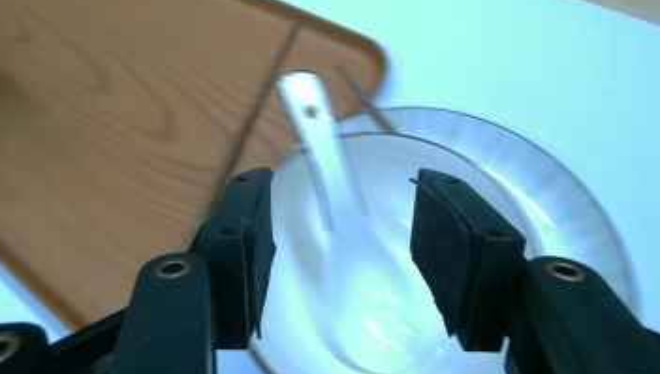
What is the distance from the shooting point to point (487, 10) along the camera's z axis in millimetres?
346

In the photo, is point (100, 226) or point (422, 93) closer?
point (100, 226)

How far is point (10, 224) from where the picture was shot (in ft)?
0.761

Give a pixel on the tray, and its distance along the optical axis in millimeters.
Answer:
(70, 113), 278 millimeters

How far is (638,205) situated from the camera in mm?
249

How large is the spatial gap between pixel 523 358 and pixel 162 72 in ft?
0.990

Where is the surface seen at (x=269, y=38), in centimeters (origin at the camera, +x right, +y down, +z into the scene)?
(-4.8, -11.7, 32.0)

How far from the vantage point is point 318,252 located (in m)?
0.180

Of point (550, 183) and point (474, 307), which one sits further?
point (550, 183)

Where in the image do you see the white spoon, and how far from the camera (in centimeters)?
(337, 230), 17.5 centimeters

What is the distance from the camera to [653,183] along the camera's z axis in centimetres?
25.8

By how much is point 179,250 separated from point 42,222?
88 millimetres

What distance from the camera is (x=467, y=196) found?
90 mm

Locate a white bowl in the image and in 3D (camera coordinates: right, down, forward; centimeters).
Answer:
(557, 215), at (12.0, 1.5, 22.2)

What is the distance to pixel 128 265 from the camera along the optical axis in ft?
0.723

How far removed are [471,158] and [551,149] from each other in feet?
0.215

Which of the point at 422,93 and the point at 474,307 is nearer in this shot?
the point at 474,307

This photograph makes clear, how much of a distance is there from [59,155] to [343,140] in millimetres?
202

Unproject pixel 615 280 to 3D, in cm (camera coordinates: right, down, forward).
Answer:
(13.3, 4.4, 19.8)

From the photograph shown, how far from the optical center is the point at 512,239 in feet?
0.242
